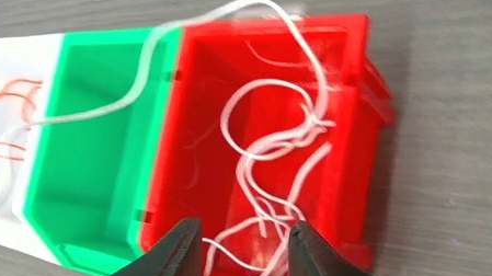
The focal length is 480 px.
Q1. To put the green bin at x=90, y=156 at the image centre by turning the camera, should the camera turn left or right?
A1. left

Q2. If the wrist turned the camera away from the white bin at x=12, y=58, would it be turning left or right?
A2. right

Q3. To find the white bin at x=12, y=58 in a copy of this photo rotated 180 degrees, should you look on the right or left?
A3. right

